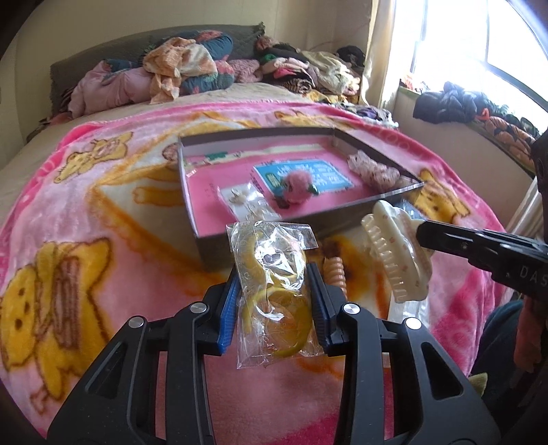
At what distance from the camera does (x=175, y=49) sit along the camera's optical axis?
77.3 cm

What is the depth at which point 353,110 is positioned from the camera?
4.453 ft

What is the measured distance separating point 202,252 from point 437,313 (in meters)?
0.23

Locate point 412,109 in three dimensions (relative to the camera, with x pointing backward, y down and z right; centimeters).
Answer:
(-134.0, -93.2, 119.7)

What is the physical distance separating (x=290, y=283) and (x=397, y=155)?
18.71 inches

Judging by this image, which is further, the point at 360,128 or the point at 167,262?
the point at 360,128

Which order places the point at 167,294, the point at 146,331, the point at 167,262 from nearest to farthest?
the point at 146,331, the point at 167,294, the point at 167,262

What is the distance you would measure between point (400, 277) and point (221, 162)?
10.77 inches

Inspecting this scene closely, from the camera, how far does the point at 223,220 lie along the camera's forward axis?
206 millimetres

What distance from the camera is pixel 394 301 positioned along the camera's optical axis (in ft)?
0.49

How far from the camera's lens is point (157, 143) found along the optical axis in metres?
0.36

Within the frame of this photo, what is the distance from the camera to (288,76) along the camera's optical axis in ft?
4.53

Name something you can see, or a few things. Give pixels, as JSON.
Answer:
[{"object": "orange spiral hair tie", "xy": [333, 274]}]

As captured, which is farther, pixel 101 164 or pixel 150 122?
pixel 150 122

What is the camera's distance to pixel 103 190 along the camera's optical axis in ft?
0.73

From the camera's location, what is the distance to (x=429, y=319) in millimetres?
143

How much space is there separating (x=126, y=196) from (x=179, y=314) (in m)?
0.22

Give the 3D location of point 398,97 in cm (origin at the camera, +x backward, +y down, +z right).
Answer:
(-143.6, -109.8, 113.7)
